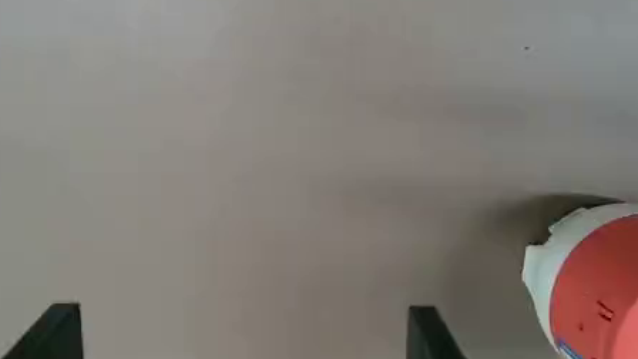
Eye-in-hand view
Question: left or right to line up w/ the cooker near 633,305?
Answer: Right.

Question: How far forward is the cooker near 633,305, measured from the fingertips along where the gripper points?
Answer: ~24.9 cm.

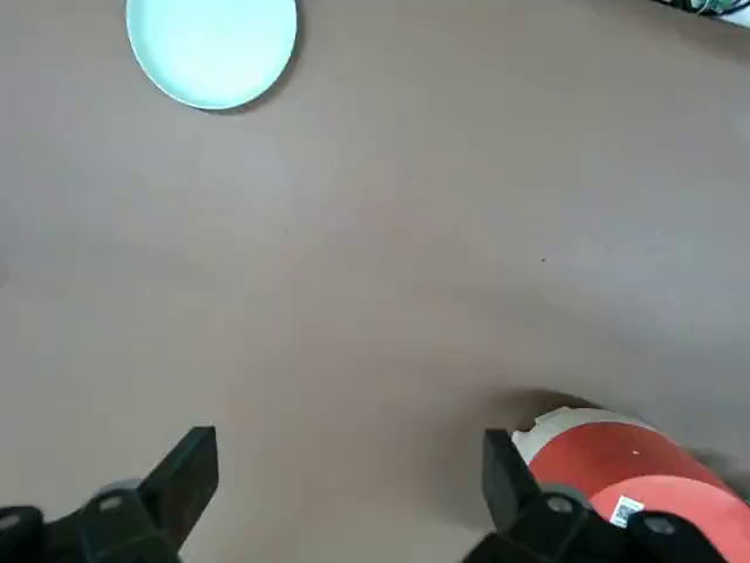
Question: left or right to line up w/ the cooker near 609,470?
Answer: Right.

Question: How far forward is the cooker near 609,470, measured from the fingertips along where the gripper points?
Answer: ~22.0 cm.

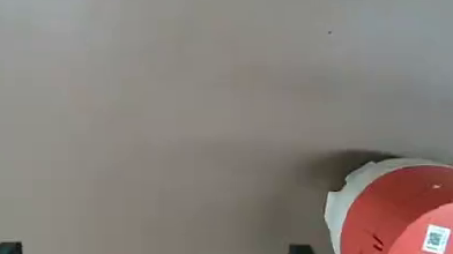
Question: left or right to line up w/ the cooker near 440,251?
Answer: Right.

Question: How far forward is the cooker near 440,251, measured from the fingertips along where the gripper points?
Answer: ~25.2 cm.

